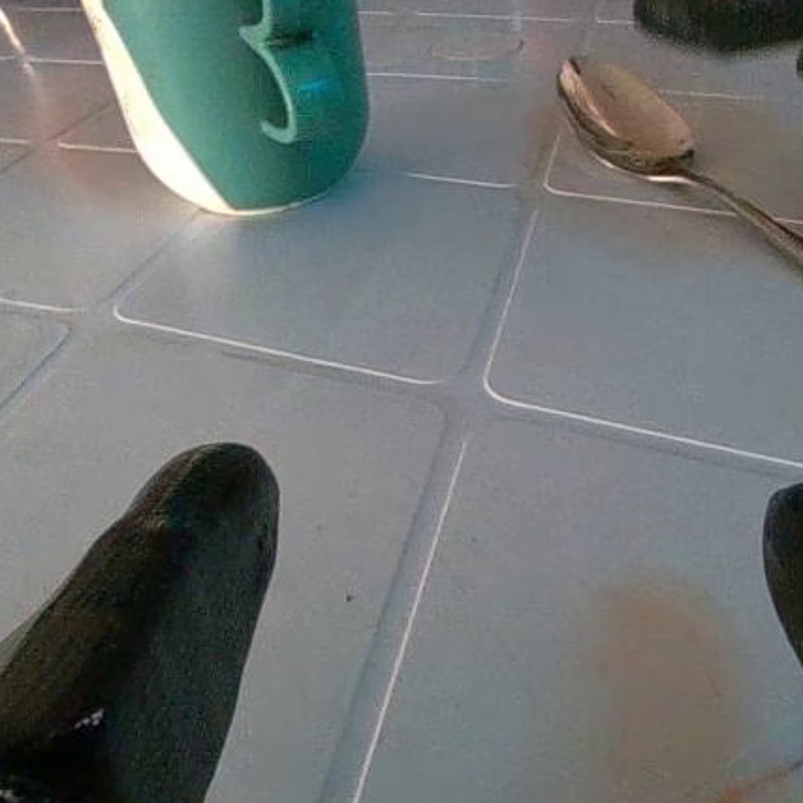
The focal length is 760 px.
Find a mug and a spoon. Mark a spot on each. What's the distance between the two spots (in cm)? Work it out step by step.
Mug: at (239, 93), depth ≈ 20.7 cm
Spoon: at (623, 121), depth ≈ 24.4 cm
Offset across the image ≈ 11.3 cm
Depth offset = 24.4 − 20.7 = 3.7 cm
Distance = √(offset across the image² + depth offset²) = √(11.3² + 3.7²) = 11.9 cm
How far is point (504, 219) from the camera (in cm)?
23.1
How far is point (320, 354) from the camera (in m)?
0.185
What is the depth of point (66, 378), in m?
0.186
